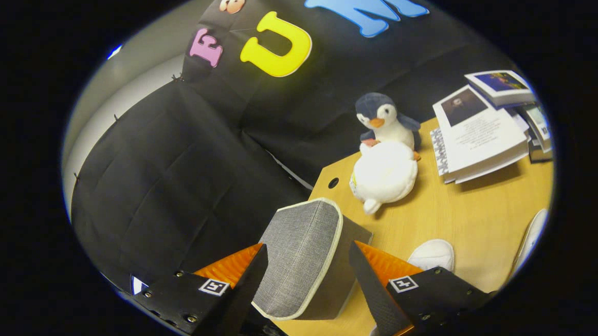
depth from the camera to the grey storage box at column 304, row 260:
8.4 inches
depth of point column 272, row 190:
40.8 inches
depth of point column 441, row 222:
8.2 inches
